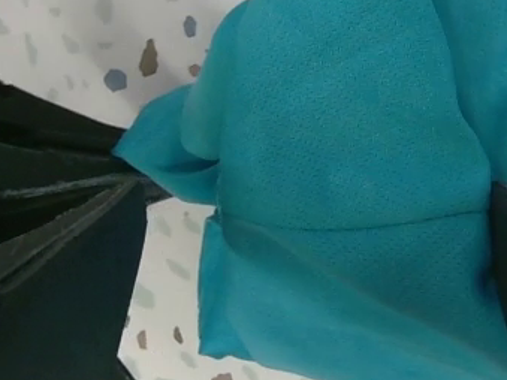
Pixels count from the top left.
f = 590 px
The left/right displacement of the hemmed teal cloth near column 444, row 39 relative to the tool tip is 2.9 cm to the right.
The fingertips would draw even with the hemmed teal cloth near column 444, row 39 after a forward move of 1.6 cm.
